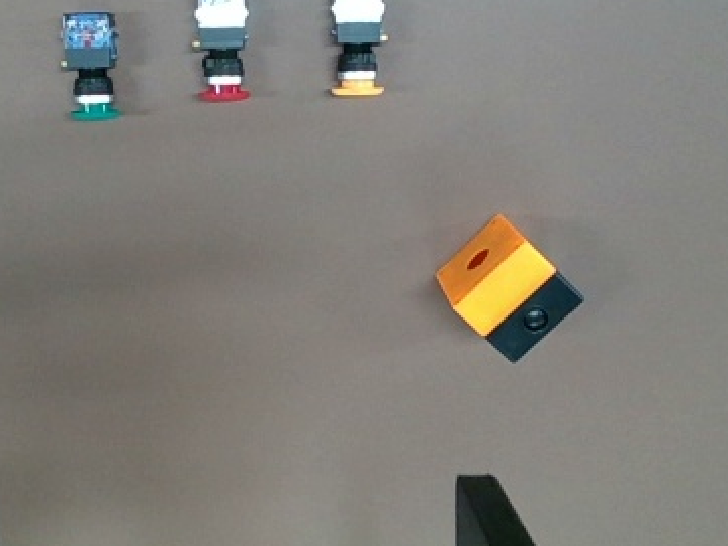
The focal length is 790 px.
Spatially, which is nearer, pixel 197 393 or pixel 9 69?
pixel 9 69

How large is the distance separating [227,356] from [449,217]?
0.709 feet

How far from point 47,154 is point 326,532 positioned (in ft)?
1.347

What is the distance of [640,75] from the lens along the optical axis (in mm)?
607

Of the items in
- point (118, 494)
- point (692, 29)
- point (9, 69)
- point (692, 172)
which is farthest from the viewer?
point (118, 494)

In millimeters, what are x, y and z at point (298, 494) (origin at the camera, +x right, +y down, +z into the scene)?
(-60, 194, 705)

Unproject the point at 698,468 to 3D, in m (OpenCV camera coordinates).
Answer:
(0.288, 0.168, 0.729)

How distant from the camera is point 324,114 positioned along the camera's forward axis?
23.38 inches

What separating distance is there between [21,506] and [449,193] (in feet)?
1.526

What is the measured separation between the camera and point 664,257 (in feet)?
2.163

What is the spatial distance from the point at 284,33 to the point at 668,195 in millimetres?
327

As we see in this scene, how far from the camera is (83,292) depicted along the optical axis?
2.047 feet

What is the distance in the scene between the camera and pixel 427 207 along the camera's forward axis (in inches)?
24.67

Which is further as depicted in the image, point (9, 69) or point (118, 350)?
point (118, 350)

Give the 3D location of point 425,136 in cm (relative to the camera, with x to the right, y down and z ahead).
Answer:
(4.6, -10.6, 60.7)

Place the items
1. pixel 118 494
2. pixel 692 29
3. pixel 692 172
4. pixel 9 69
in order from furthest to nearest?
pixel 118 494, pixel 692 172, pixel 692 29, pixel 9 69

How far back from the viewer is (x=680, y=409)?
708 millimetres

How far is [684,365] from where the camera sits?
2.276 feet

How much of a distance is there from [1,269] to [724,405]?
24.33 inches

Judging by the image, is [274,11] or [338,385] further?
[338,385]

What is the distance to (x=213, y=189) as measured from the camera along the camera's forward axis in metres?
0.605

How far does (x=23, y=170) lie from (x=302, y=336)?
261mm

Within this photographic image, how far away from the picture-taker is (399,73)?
1.932 feet
